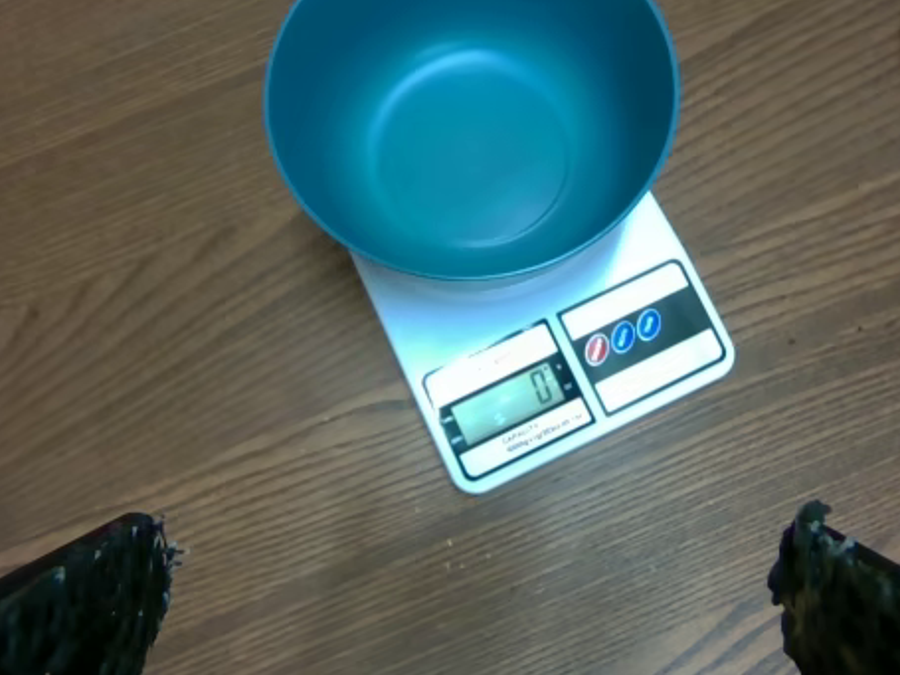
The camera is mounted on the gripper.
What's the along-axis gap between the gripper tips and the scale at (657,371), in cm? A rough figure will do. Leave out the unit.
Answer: 20
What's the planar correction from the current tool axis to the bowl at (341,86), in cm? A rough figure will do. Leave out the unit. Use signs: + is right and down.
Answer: [-7, -4]
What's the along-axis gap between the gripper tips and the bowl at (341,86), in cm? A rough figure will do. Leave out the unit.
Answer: 25
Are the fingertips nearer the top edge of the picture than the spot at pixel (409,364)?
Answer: no
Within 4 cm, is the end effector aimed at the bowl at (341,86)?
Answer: no
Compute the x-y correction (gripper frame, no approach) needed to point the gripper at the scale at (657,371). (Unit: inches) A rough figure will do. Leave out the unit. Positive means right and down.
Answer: [3, 3]
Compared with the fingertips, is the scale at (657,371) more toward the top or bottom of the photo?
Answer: top
